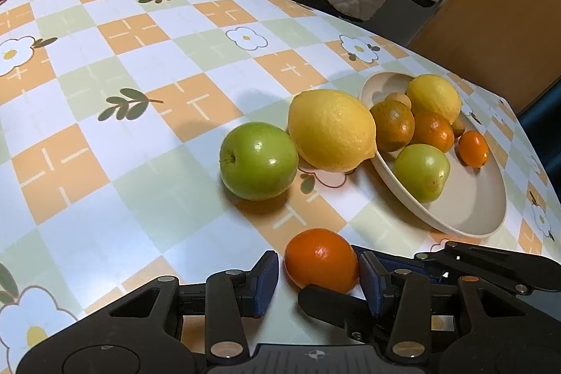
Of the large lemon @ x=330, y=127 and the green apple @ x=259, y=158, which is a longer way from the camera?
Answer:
the large lemon
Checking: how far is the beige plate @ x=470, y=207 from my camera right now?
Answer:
29cm
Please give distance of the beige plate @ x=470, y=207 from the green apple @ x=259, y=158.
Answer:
23cm
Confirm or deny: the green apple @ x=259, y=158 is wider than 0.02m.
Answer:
yes
